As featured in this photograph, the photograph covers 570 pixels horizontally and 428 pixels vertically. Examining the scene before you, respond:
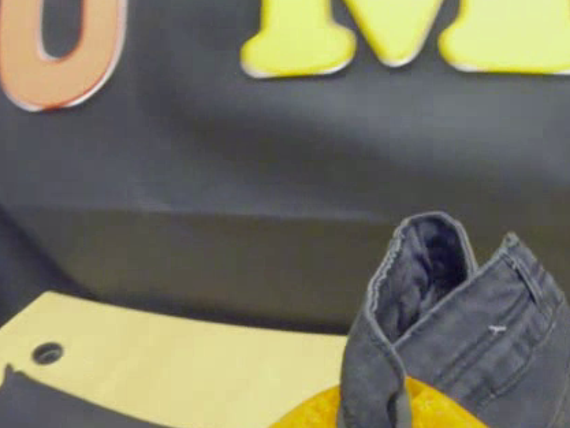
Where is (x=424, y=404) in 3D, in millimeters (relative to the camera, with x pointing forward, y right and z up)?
(116, 39, -66)

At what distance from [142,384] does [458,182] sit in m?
0.456

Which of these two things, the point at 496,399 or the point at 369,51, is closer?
the point at 496,399

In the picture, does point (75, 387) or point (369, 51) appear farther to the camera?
point (75, 387)

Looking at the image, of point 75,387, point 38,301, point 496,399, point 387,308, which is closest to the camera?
point 496,399

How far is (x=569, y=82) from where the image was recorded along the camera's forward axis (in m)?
0.336

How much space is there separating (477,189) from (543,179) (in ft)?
0.228

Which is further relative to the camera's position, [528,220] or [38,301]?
[38,301]

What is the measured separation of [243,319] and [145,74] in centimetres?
39.0

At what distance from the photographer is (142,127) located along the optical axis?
52.0 centimetres

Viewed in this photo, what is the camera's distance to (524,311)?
0.162 meters

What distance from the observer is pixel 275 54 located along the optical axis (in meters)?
0.432

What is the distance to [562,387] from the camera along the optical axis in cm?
13.8

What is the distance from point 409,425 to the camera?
4.12 inches

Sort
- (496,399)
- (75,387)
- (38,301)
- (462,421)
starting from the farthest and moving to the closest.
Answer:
(38,301) → (75,387) → (496,399) → (462,421)

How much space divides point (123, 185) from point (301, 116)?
269 millimetres

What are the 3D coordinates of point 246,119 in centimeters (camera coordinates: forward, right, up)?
(47.0, -4.4, 11.6)

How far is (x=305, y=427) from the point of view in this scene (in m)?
0.111

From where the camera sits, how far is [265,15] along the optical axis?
41.9 centimetres

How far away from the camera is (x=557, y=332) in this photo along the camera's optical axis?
0.509ft

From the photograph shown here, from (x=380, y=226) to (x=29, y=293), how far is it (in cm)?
70.3

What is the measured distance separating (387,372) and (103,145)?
1.714 ft

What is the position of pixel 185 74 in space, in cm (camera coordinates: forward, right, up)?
(47.5, -12.0, 17.8)
